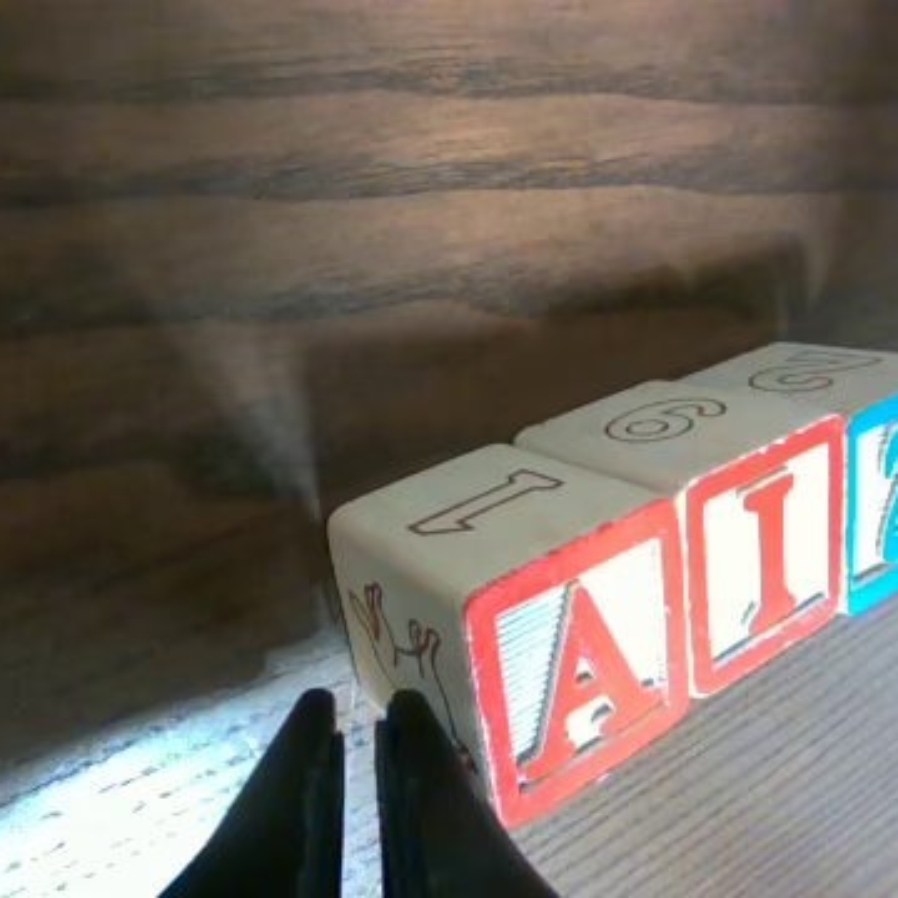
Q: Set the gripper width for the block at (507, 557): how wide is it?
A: approx. 4.0 cm
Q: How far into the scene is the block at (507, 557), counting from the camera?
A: approx. 8.3 cm
